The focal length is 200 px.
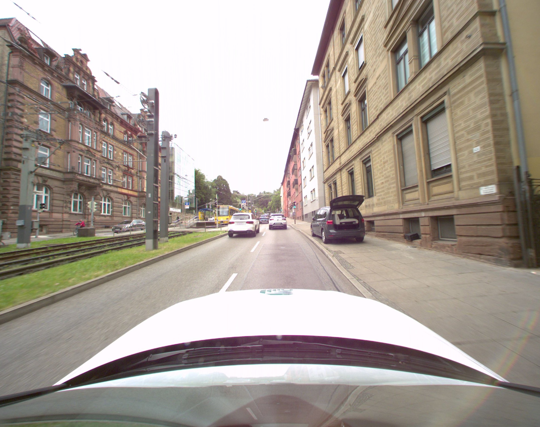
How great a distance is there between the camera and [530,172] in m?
4.74

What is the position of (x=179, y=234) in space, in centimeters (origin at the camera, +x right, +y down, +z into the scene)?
(-821, 189, 1762)

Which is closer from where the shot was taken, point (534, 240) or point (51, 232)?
point (534, 240)

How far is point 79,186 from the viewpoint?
2448 cm

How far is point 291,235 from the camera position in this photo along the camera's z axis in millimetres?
14014

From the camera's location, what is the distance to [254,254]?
25.4 ft

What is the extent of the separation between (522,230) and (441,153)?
117 inches

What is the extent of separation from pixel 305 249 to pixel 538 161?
22.5ft

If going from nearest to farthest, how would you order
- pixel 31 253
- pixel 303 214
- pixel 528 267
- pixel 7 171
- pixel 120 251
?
pixel 528 267 < pixel 120 251 < pixel 31 253 < pixel 7 171 < pixel 303 214

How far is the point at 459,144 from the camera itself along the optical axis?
5529 millimetres

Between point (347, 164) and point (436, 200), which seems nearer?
point (436, 200)

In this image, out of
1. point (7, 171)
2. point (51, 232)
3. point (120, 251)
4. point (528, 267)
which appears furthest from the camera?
point (51, 232)

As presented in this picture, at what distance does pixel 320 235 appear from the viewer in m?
9.95

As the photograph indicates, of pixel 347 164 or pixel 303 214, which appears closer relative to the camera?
pixel 347 164

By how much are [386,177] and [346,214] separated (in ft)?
8.29

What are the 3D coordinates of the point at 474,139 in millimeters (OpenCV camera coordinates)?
(5094, -1817, 5134)

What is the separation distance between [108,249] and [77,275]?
4.87m

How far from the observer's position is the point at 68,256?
842cm

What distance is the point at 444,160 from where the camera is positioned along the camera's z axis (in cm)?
629

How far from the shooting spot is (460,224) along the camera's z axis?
555 cm

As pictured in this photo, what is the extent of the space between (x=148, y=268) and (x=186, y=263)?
1.04 meters

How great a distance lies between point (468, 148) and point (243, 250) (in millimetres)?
7872

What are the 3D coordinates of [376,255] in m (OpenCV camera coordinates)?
(3.26, 1.35, 6.40)
